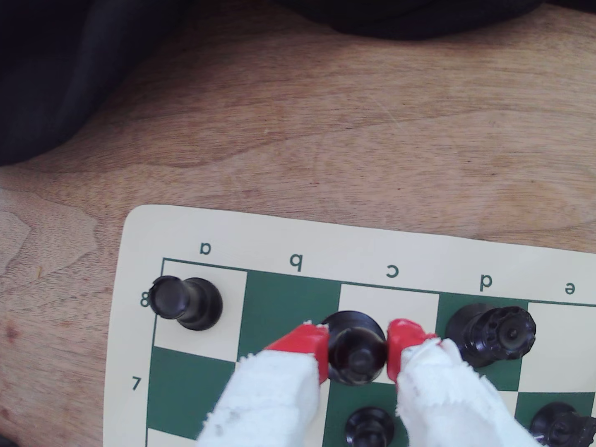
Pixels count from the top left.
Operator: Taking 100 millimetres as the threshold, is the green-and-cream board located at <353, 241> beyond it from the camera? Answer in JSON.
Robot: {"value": true}
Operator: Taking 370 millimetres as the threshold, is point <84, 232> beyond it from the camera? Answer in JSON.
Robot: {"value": false}
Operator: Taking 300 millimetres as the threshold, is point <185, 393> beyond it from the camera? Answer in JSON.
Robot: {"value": false}
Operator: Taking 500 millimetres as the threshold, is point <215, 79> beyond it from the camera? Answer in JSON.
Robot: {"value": false}
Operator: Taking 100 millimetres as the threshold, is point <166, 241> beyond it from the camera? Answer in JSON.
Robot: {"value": true}
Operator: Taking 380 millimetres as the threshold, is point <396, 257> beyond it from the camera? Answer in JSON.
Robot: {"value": false}
